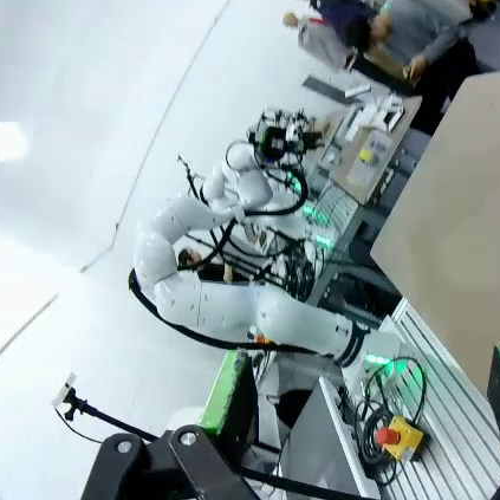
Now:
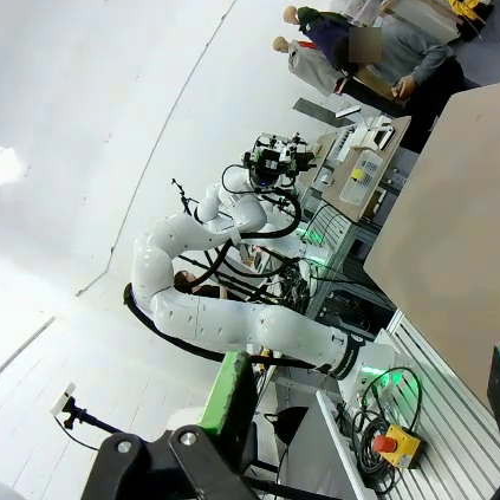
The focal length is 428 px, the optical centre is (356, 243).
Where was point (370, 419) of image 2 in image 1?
[373, 408]
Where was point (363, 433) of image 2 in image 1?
[366, 422]
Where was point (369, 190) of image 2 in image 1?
[377, 172]
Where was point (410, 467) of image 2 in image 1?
[412, 460]
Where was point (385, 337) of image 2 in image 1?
[391, 325]
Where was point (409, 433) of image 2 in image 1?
[412, 425]
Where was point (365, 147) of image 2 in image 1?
[374, 127]
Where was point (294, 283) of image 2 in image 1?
[299, 263]
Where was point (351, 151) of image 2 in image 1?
[360, 131]
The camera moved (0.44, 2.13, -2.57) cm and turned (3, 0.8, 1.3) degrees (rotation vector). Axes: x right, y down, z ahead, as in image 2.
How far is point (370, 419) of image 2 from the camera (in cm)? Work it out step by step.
Same point in image 1: (373, 408)
Lens distortion: too large to triangulate
Depth by eye: about 108.4 cm
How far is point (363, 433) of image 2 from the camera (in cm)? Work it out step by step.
Same point in image 1: (366, 422)
Lens distortion: too large to triangulate
Depth by eye: about 106.6 cm
